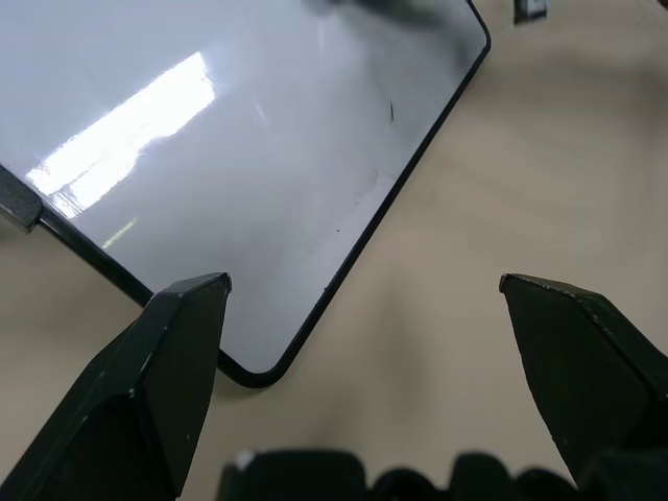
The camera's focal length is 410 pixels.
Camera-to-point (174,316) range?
about 7.1 cm
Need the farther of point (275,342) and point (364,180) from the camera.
point (364,180)
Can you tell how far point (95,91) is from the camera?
about 13.4 cm
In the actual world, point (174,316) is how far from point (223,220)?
about 8.5 cm
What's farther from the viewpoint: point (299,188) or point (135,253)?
point (299,188)
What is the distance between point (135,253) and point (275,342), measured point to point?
about 5.8 cm
